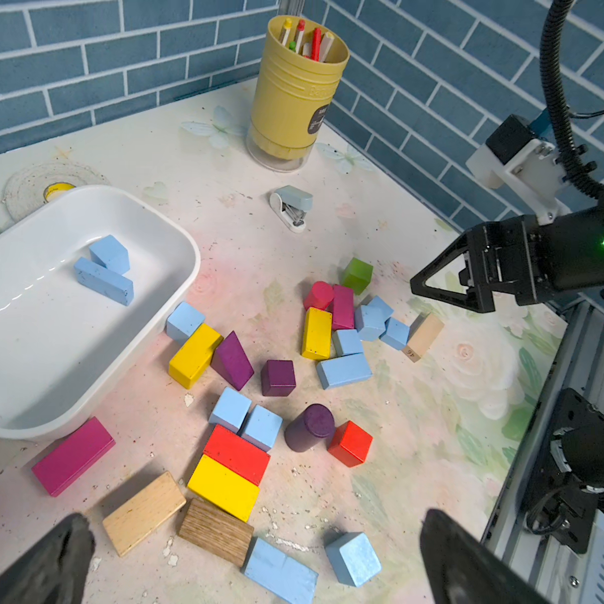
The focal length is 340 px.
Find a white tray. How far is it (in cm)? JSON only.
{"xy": [14, 345], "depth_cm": 32.7}
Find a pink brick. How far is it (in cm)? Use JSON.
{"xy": [88, 443], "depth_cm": 29.2}
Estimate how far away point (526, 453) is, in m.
0.414
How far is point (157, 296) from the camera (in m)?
0.390
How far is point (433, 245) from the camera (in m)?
0.567
